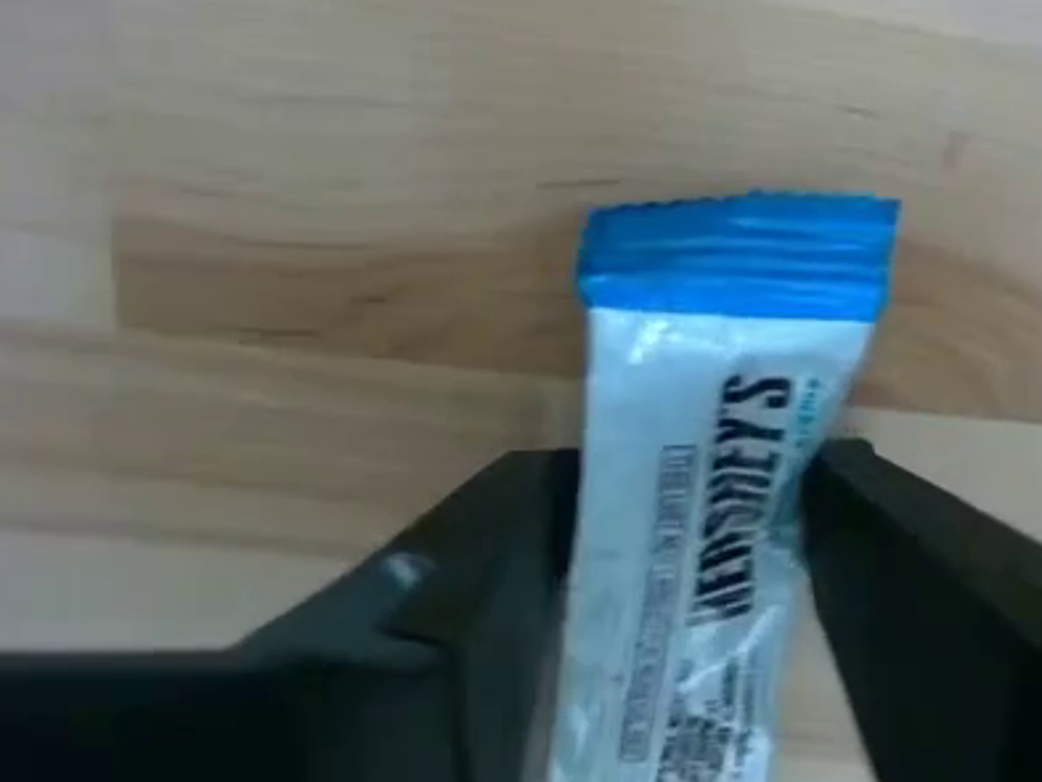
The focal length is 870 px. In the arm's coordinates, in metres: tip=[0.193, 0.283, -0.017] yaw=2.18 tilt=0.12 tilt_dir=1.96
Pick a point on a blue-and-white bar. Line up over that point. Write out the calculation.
Blue-and-white bar: pixel (706, 494)
Going straight down, the gripper lands at: (700, 476)
Offset right in the picture ~ -0.005 m
Offset up in the picture ~ 0.011 m, after correcting for the viewing angle (in raw pixels, the point is below the landing spot)
Picture right, in the arm's axes = (cos(yaw), sin(yaw)) = (cos(2.18), sin(2.18)) = (-0.572, 0.820)
Picture up, in the arm's axes = (-sin(yaw), cos(yaw)) = (-0.820, -0.572)
Move = offset right * picture right + offset up * picture up = -0.005 * (-0.572, 0.820) + 0.011 * (-0.820, -0.572) = (-0.006, -0.010) m
Target = tip + move = (0.193, 0.283) + (-0.006, -0.010) = (0.187, 0.273) m
Length of the move = sqrt((-0.006)**2 + (-0.010)**2) = 0.012 m
Already lined up (within 0.02 m)? 0.012 < 0.02, so yes
